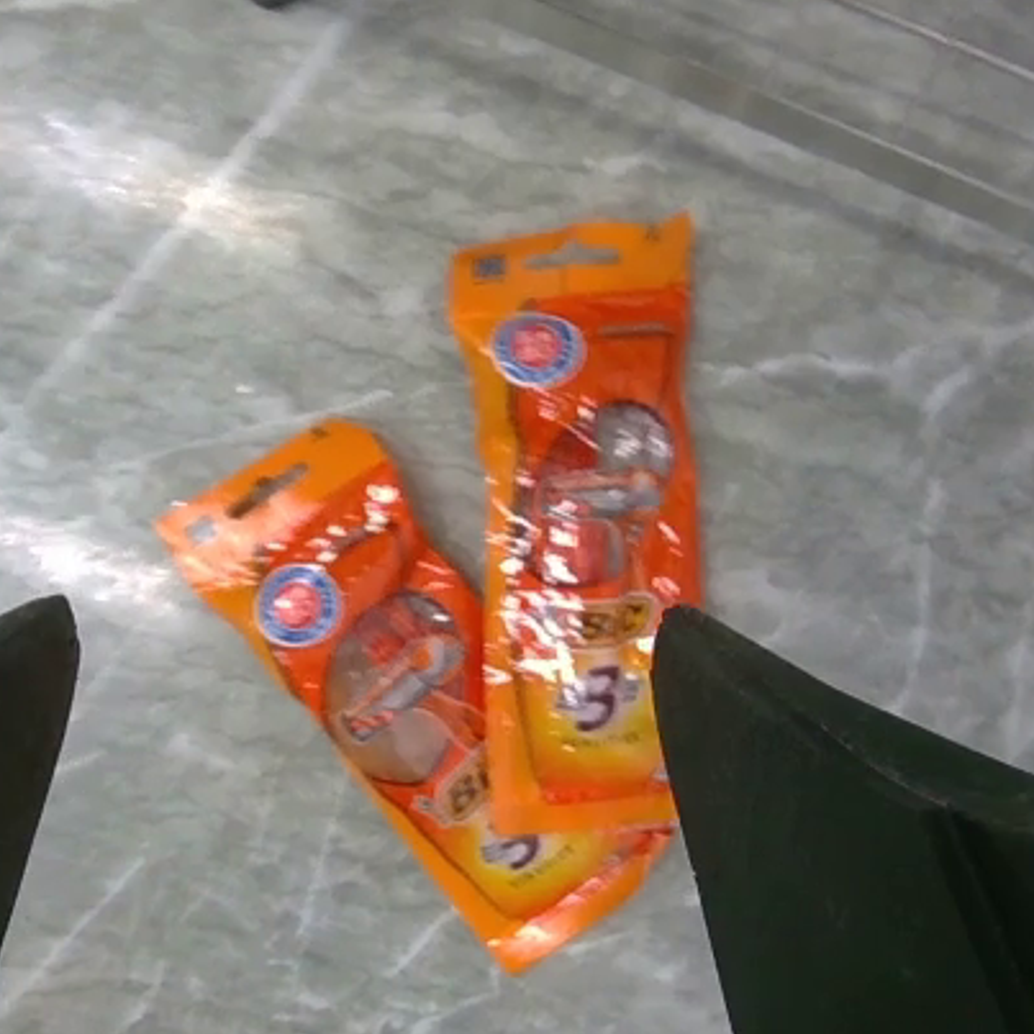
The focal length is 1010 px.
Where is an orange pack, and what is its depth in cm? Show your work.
Pixel: (311, 555)
Endpoints: (251, 468), (586, 925)
Size in the image = √((586 - 251)² + (925 - 468)²) = 567 px
Real size ≈ 18.1 cm
Distance from the camera = focal length × real size / size in the image = 1010 × 18.1 / 567 = 32.2 cm
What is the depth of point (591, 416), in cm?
29.8
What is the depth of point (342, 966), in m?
0.346
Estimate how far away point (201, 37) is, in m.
0.312
